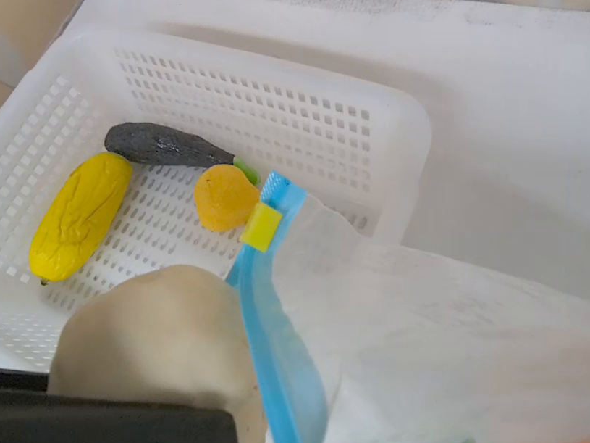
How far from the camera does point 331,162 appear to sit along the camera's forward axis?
1.321 ft

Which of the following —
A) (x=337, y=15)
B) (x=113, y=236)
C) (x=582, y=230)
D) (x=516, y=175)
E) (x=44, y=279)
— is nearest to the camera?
(x=582, y=230)

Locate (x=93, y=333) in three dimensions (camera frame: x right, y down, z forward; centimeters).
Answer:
(-5.6, 2.9, 13.5)

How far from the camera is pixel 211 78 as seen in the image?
1.350ft

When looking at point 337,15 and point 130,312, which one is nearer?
point 130,312

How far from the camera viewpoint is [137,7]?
0.617 meters

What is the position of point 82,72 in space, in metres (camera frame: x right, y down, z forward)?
(-0.201, -0.132, 0.468)

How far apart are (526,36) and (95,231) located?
16.91 inches

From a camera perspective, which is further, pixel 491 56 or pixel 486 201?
pixel 491 56

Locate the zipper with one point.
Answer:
(274, 341)

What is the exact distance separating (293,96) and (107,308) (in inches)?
10.53

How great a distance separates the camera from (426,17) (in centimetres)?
49.3

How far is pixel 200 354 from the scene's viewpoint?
0.133 m

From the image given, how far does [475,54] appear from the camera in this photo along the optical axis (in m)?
0.460

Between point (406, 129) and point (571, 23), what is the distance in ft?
0.820

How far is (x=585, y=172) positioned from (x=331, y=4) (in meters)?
0.303

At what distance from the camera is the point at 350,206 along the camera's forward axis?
1.373 ft

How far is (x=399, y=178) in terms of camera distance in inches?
11.85
